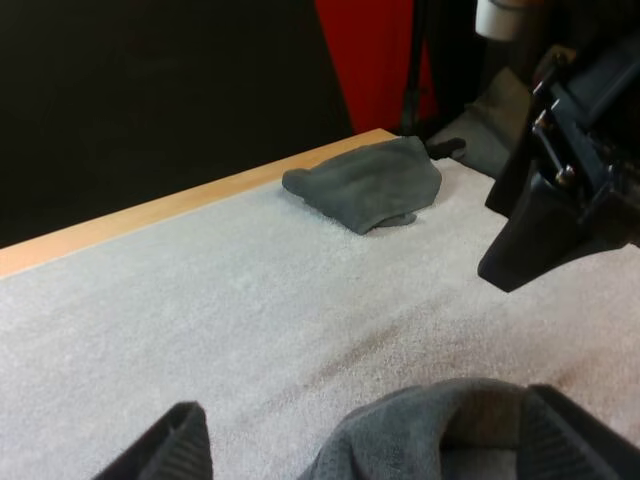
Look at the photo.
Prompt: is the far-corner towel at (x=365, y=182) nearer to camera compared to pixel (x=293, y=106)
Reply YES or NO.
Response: YES

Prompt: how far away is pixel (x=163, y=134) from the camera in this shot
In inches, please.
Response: 29.1

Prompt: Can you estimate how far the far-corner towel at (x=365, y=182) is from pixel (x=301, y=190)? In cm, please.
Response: 5.9

